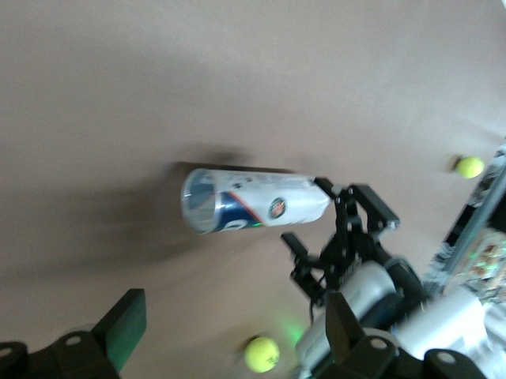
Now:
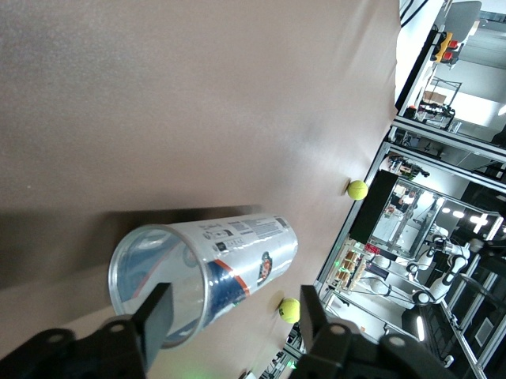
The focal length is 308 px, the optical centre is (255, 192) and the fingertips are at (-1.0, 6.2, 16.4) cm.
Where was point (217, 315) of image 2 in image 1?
[229, 225]
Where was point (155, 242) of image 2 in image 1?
[209, 180]
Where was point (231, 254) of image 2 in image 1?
[243, 192]
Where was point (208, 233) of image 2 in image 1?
[232, 177]
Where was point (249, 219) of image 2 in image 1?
[277, 175]
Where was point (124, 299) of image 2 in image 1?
[189, 208]
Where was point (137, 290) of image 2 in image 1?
[198, 206]
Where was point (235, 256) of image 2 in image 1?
[246, 193]
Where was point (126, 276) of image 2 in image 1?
[192, 196]
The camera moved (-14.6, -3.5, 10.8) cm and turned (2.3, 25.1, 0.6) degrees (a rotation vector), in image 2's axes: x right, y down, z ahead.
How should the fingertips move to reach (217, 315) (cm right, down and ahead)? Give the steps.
In image 1: (229, 225)
Lens distortion: small
Without the rotation = (229, 225) rotated by (-2.3, -25.1, -0.6) degrees = (78, 245)
Shift in x = 78 - 217 = -139 px
Pixels from centre = 78 - 255 = -177 px
Depth = (focal length * move right - pixels from centre * move ahead) / shift = (308 * (-14.6) - (-177) * 10.8) / (-139) = (-4496.8 - (-1911.6)) / (-139) = -2585.2 / (-139) = 18.6 cm
Right of the camera = (x - centre x) * depth / focal length = (217 - 255) * 18.6 / 308 = -2.3 cm
Down from the camera = (y - centre y) * depth / focal length = (315 - 192) * 18.6 / 308 = 7.4 cm
From the fingertips = (right, down, depth) - fingertips = (-2.3, 7.4, 18.6) - (-1.0, 6.2, 16.4) = (-1.3, 1.2, 2.2) cm
Between the fingers? no
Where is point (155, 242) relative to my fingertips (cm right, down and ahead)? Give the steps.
In image 1: (209, 180)
Lens distortion: small
Without the rotation = (209, 180) rotated by (-2.3, -25.1, -0.6) degrees = (50, 193)
Shift in x = 50 - 155 = -105 px
Pixels from centre = 50 - 255 = -205 px
Depth = (focal length * move right - pixels from centre * move ahead) / shift = (308 * (-14.6) - (-205) * 10.8) / (-105) = (-4496.8 - (-2214)) / (-105) = -2282.8 / (-105) = 21.7 cm
Right of the camera = (x - centre x) * depth / focal length = (155 - 255) * 21.7 / 308 = -7.0 cm
Down from the camera = (y - centre y) * depth / focal length = (242 - 192) * 21.7 / 308 = 3.5 cm
From the fingertips = (right, down, depth) - fingertips = (-7.0, 3.5, 21.7) - (-1.0, 6.2, 16.4) = (-6.0, -2.7, 5.3) cm
Between the fingers? no
